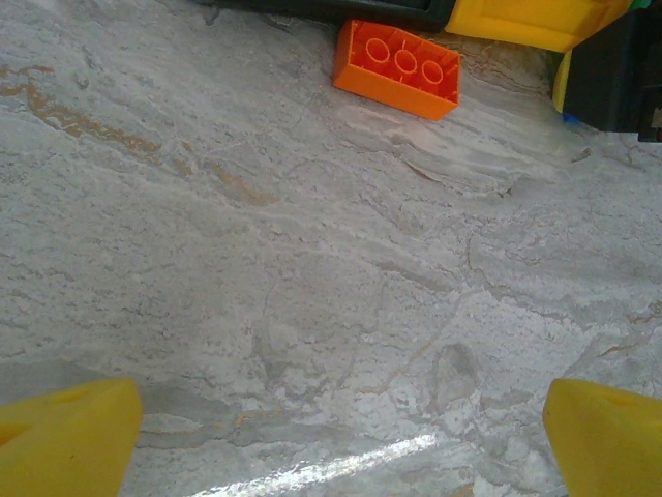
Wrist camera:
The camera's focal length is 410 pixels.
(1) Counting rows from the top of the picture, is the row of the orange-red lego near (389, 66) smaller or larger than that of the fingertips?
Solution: smaller
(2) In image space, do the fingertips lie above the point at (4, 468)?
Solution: yes
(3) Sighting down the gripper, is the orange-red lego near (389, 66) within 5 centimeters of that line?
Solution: no
